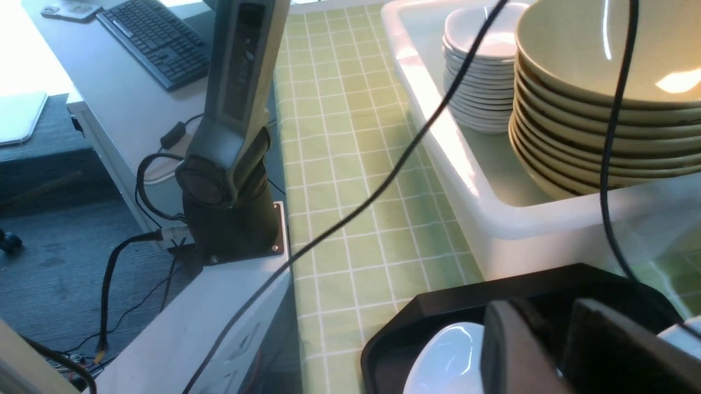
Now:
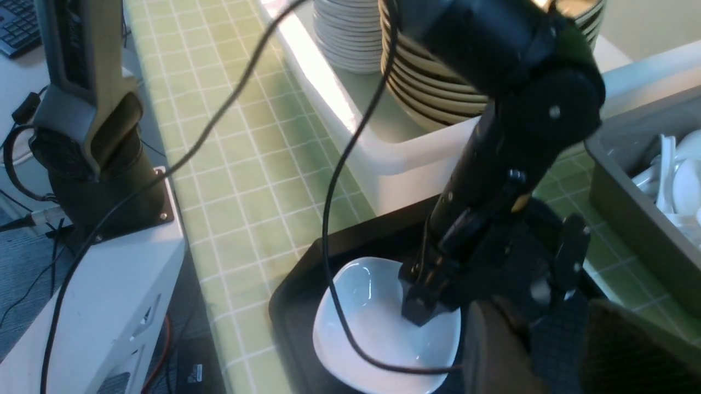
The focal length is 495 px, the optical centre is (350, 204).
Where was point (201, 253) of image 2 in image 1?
[304, 289]
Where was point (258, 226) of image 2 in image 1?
[361, 271]
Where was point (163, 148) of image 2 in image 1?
[284, 185]
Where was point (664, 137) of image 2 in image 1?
out of view
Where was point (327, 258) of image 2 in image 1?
[427, 316]
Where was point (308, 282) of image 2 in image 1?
[404, 337]
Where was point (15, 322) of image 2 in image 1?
[128, 326]
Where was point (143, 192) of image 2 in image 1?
[261, 223]
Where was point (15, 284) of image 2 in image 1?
[134, 291]
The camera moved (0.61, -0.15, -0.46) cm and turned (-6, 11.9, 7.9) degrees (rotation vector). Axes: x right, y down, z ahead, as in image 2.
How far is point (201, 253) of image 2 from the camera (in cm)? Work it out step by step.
Same point in image 1: (304, 289)
Lens distortion: small
With the camera's turn undone = (304, 289) rotated by (6, -11.9, -7.9) degrees = (207, 252)
Parallax in x = 207 - 201 = 6 px, too small to triangulate
Depth ~ 47.8 cm
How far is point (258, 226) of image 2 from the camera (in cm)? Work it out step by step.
Same point in image 1: (361, 271)
Lens distortion: small
With the camera's turn undone = (361, 271) rotated by (6, -11.9, -7.9) degrees = (263, 224)
Parallax in x = 263 - 258 = 5 px, too small to triangulate
Depth ~ 49.6 cm
